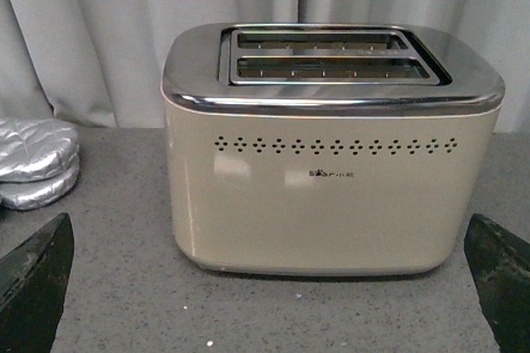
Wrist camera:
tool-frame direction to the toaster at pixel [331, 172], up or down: down
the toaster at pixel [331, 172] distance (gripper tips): 254 mm
